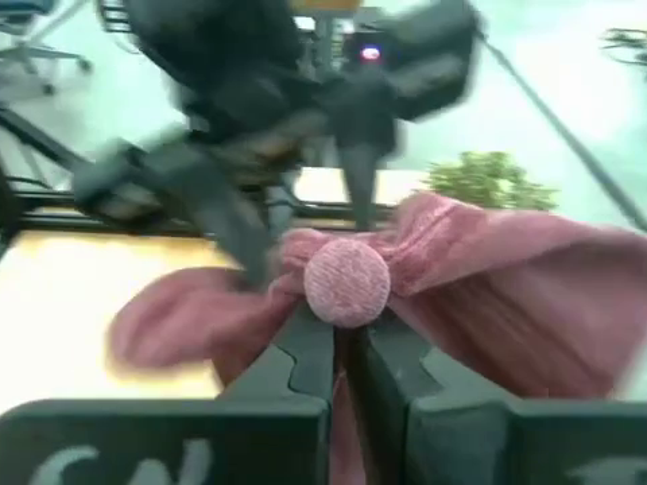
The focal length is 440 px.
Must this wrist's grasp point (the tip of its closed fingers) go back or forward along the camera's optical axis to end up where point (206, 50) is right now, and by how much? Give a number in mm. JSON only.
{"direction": "forward", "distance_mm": 62}

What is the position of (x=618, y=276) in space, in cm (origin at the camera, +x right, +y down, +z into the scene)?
(7.7, 0.9, 12.2)

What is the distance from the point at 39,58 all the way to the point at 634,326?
3.636m

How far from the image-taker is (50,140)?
55.1 centimetres

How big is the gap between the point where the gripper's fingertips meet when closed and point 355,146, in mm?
106

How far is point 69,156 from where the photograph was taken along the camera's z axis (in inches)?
22.01

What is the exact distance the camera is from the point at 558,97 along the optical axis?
2906mm

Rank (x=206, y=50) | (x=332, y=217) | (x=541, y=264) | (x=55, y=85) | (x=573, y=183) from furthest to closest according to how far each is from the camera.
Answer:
(x=55, y=85)
(x=573, y=183)
(x=332, y=217)
(x=206, y=50)
(x=541, y=264)

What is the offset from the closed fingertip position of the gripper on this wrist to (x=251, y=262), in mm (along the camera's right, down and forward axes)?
(-32, -9, 74)

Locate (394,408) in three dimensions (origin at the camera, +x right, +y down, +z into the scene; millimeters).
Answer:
(10, 24, 63)

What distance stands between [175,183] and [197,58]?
0.053 meters

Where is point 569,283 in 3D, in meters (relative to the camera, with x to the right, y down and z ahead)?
(0.064, 0.011, 0.120)

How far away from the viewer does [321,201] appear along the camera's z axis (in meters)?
0.735

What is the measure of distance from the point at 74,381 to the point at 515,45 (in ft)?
12.764

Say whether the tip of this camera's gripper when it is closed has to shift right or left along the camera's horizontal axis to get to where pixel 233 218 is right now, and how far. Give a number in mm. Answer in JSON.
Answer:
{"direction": "left", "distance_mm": 41}

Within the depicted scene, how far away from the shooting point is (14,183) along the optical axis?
604 mm

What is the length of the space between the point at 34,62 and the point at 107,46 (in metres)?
0.535

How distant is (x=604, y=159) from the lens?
2414 millimetres

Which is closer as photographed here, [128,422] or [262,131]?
[128,422]

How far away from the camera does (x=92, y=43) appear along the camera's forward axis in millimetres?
3151

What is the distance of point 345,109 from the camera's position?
0.191 m

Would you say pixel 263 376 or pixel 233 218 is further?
pixel 233 218

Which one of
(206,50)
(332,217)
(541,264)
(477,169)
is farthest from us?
(332,217)

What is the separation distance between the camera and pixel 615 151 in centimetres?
247.7

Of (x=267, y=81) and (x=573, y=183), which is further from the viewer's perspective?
(x=573, y=183)

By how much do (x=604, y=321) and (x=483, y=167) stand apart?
357 millimetres

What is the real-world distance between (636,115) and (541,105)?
1.815 ft
